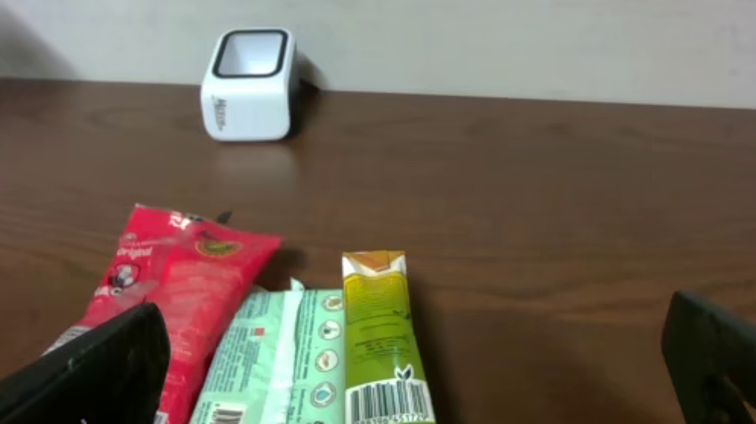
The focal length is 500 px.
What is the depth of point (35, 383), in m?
0.064
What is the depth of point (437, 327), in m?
0.307
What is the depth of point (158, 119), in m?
0.565
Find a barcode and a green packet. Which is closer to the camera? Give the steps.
Barcode: pixel (385, 401), depth ≈ 20.0 cm
Green packet: pixel (274, 382), depth ≈ 24.9 cm
Comparison: 20.0 < 24.9
Answer: barcode
